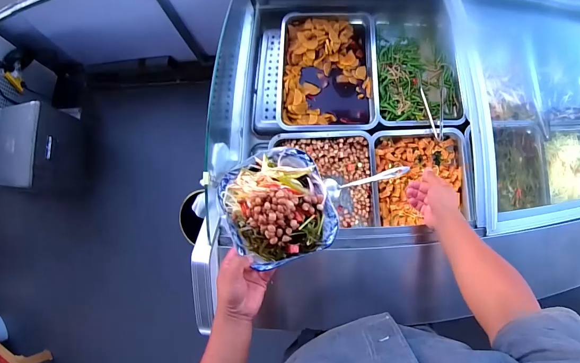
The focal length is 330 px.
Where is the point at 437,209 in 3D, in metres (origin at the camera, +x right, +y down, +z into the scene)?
(0.290, 0.062, 0.603)

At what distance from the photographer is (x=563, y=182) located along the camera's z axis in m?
0.81

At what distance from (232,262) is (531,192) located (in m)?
0.91

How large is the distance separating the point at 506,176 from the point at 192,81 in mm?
1557

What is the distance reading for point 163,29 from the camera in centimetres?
151.0

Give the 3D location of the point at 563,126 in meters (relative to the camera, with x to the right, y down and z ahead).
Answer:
(0.915, -0.158, 0.812)

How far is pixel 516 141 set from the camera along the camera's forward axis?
85.0cm

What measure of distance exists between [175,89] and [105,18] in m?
0.63

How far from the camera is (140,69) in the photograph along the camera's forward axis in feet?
5.44

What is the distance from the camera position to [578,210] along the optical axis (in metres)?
0.62

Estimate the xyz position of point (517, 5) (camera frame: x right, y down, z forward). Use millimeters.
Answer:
(748, -588, 783)

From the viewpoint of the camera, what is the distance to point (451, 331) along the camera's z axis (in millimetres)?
694

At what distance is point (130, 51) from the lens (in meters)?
1.61

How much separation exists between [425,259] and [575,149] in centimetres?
71.3

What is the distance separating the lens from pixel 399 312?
2.586 feet

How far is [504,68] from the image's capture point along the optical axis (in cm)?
85.9

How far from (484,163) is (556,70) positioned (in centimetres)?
60.8
